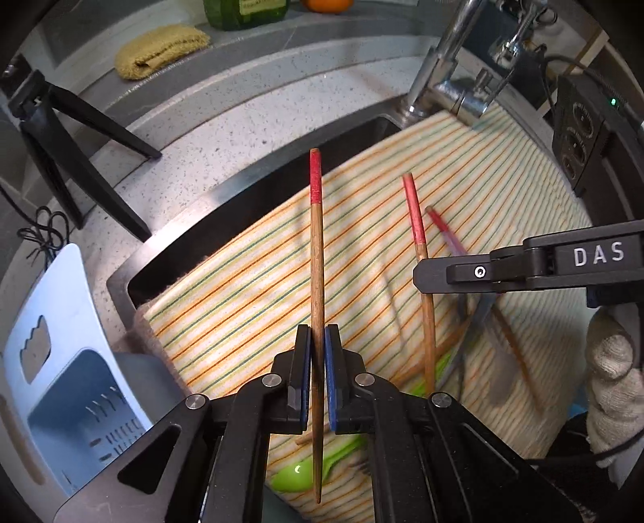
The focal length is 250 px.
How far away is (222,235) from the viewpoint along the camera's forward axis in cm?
20.7

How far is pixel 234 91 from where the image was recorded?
0.216 m

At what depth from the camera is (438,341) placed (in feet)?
0.506

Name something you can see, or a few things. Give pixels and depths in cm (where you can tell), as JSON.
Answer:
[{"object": "striped cloth", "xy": [249, 282], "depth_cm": 14.9}, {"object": "blue caddy", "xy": [77, 386]}]

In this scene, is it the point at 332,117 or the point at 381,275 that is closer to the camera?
the point at 381,275

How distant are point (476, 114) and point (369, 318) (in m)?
0.259

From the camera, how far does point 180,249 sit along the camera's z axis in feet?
0.627

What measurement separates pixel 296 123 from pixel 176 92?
136 mm

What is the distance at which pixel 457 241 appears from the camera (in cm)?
16.7

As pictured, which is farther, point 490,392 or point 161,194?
point 161,194

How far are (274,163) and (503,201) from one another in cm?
23.3

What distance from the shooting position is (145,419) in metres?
0.076

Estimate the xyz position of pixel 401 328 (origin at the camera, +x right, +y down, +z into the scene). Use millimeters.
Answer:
(55, 40, 154)

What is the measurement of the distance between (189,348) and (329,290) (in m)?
0.097

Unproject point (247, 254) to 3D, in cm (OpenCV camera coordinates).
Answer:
(-4.4, -0.9, 15.2)

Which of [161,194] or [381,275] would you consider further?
[161,194]

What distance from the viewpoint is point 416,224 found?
136 millimetres

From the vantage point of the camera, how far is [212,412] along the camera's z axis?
6.5cm
